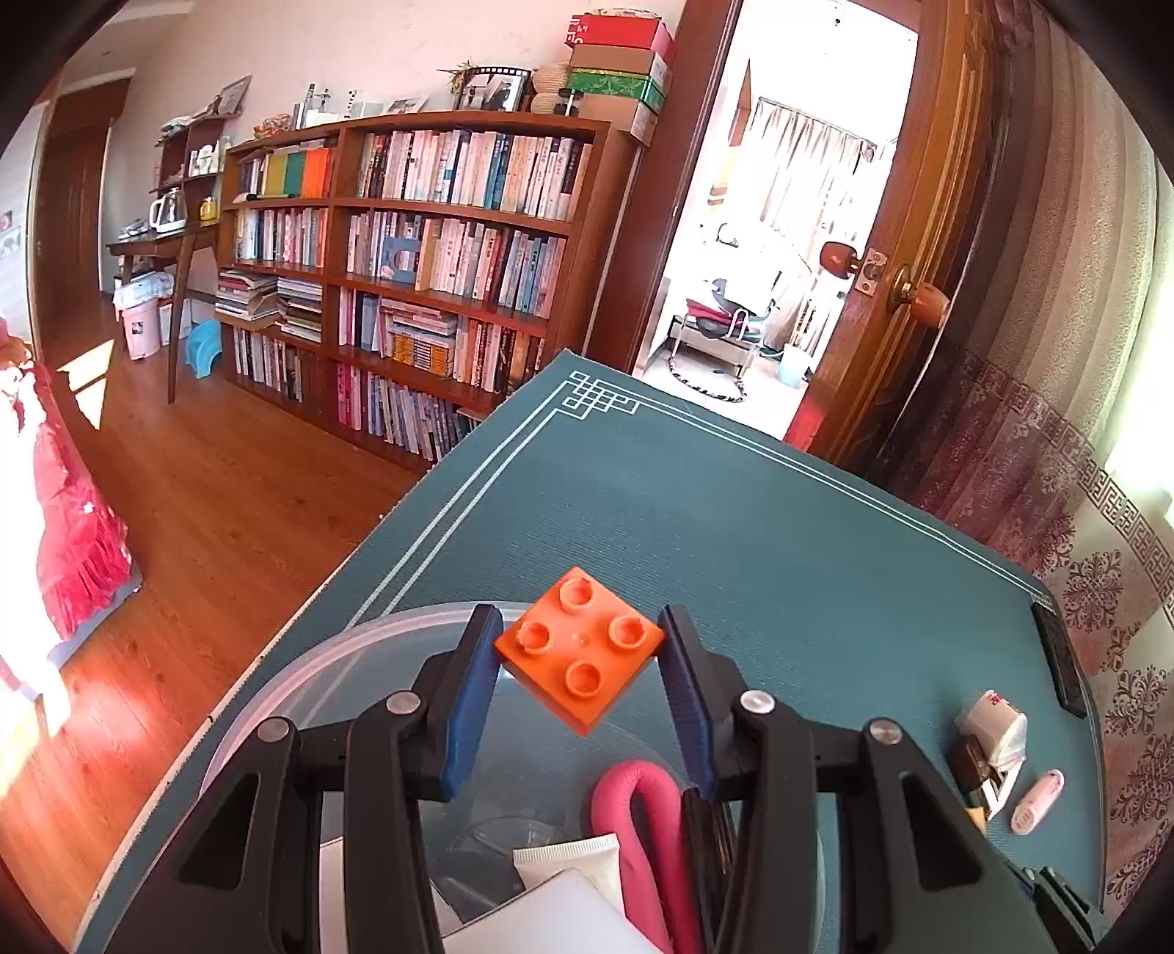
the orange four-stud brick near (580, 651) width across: 3 centimeters.
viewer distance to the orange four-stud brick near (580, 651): 10 centimeters.
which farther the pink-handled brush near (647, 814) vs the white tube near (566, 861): The pink-handled brush.
